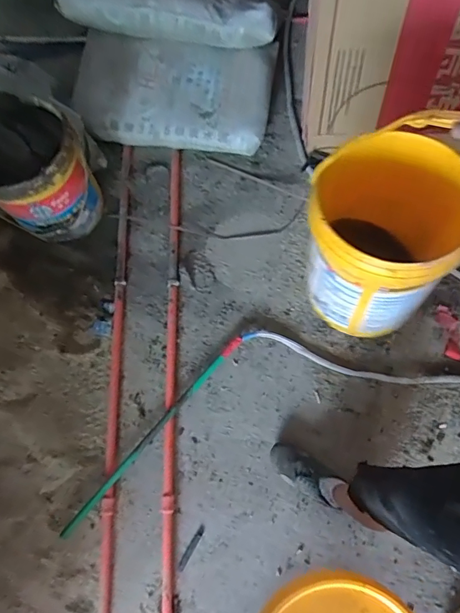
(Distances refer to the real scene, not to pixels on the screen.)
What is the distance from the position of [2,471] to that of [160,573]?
1.790 ft

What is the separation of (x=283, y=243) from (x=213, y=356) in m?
0.46

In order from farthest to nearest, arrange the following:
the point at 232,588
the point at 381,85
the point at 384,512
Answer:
the point at 381,85, the point at 232,588, the point at 384,512

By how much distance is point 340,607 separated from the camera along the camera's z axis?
27.19 inches

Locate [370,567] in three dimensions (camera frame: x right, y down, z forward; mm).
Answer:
(391, 724, 1131)

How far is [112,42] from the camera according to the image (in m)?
1.69

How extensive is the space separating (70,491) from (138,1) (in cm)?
153.7

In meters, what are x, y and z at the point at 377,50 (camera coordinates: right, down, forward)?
(0.427, -0.730, 1.324)

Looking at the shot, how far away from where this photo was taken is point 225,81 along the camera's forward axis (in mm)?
1641

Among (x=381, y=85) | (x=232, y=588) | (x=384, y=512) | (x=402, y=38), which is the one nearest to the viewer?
(x=384, y=512)

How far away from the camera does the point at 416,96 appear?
57.12 inches

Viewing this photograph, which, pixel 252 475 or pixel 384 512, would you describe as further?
pixel 252 475

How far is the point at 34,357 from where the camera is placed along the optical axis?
4.516ft

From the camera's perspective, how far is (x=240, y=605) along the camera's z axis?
113.2cm

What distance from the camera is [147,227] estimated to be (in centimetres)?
158.9

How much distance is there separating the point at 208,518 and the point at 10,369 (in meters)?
0.73

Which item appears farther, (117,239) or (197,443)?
(117,239)

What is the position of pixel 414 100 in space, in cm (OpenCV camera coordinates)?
(59.8, -66.0, 146.0)

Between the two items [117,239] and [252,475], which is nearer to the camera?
[252,475]

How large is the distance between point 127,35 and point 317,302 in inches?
46.98

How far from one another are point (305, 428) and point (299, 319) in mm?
351

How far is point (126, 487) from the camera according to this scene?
1.26 meters

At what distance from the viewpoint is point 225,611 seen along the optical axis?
44.57 inches
